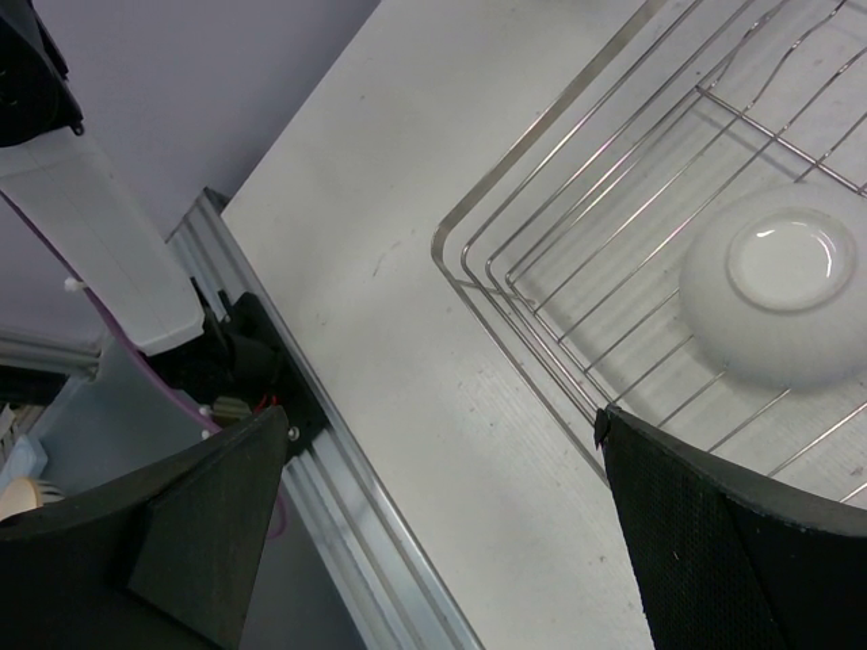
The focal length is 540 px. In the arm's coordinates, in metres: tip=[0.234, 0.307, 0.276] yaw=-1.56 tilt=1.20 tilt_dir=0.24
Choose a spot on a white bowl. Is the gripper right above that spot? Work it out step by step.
White bowl: pixel (775, 271)
Spot straight below the gripper: (636, 445)
Gap right in the picture ≈ 0.093 m
Gap up in the picture ≈ 0.078 m
Picture right, in the arm's axes = (cos(yaw), sin(yaw)) = (cos(-1.56), sin(-1.56)) = (0.011, -1.000)
Picture up, in the arm's axes = (-sin(yaw), cos(yaw)) = (1.000, 0.011)
Move = gap right * picture right + gap up * picture up = 0.093 * (0.011, -1.000) + 0.078 * (1.000, 0.011) = (0.079, -0.092) m
Target = tip + move = (0.234, 0.307) + (0.079, -0.092) = (0.313, 0.215) m
Distance to move = sqrt(0.079^2 + (-0.092)^2) = 0.121 m
Lined up (within 0.02 m)? 0.121 >= 0.02, so no
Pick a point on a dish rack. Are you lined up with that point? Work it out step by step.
Dish rack: pixel (721, 102)
Spot straight below the gripper: (636, 445)
Gap right in the picture ≈ 0.084 m
Gap up in the picture ≈ 0.240 m
Picture right, in the arm's axes = (cos(yaw), sin(yaw)) = (cos(-1.56), sin(-1.56)) = (0.011, -1.000)
Picture up, in the arm's axes = (-sin(yaw), cos(yaw)) = (1.000, 0.011)
Move = gap right * picture right + gap up * picture up = 0.084 * (0.011, -1.000) + 0.240 * (1.000, 0.011) = (0.241, -0.081) m
Target = tip + move = (0.234, 0.307) + (0.241, -0.081) = (0.475, 0.226) m
Distance to move = sqrt(0.241^2 + (-0.081)^2) = 0.254 m
Lined up (within 0.02 m)? 0.254 >= 0.02, so no
